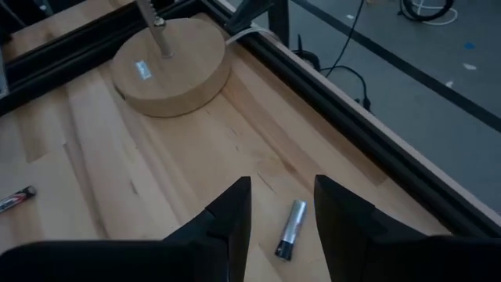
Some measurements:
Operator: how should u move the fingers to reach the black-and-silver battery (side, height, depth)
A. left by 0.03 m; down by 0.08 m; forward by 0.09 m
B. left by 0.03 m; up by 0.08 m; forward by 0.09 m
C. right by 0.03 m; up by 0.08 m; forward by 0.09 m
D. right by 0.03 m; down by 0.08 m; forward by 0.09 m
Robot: D. right by 0.03 m; down by 0.08 m; forward by 0.09 m
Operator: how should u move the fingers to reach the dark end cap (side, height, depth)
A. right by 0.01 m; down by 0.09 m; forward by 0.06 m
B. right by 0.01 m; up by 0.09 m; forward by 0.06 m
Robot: A. right by 0.01 m; down by 0.09 m; forward by 0.06 m
